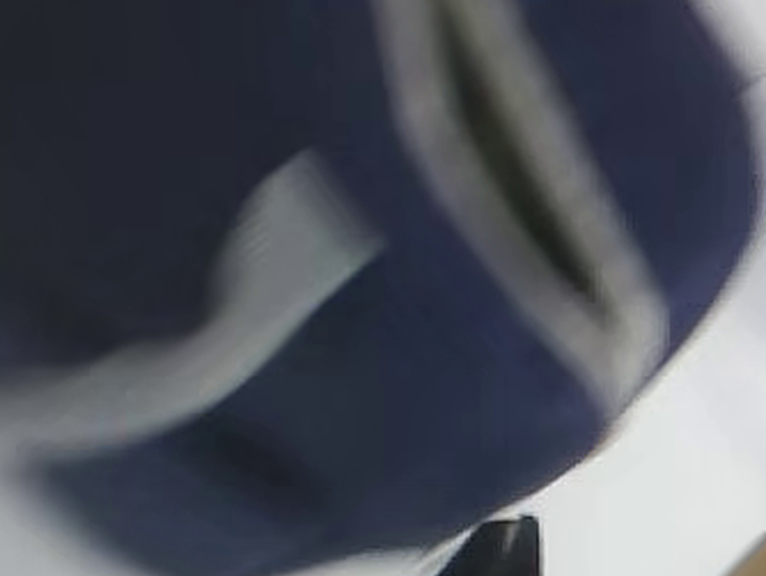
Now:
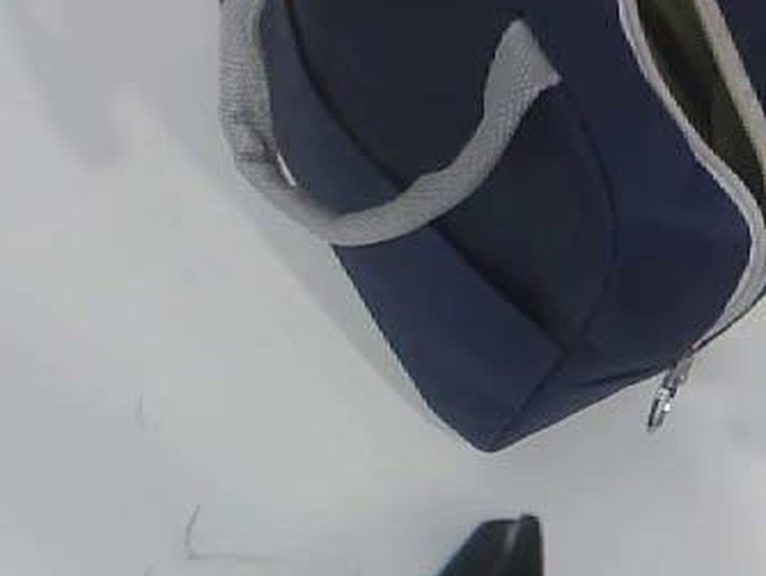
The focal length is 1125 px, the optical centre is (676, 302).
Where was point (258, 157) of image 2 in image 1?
out of view
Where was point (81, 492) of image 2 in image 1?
out of view
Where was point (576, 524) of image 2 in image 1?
out of view
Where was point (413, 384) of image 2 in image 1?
[66, 516]
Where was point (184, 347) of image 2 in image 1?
out of view
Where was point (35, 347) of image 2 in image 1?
out of view
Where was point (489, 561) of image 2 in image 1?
on the gripper
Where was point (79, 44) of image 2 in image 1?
out of view
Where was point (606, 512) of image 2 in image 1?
out of view
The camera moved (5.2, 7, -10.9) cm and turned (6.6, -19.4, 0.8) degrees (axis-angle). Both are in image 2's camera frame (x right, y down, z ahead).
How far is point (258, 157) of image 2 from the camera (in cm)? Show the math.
Match in image 1: out of view, so can't triangulate
Depth ≈ 36.7 cm
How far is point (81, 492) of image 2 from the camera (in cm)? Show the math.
Match in image 1: out of view, so can't triangulate
Depth ≈ 41.5 cm
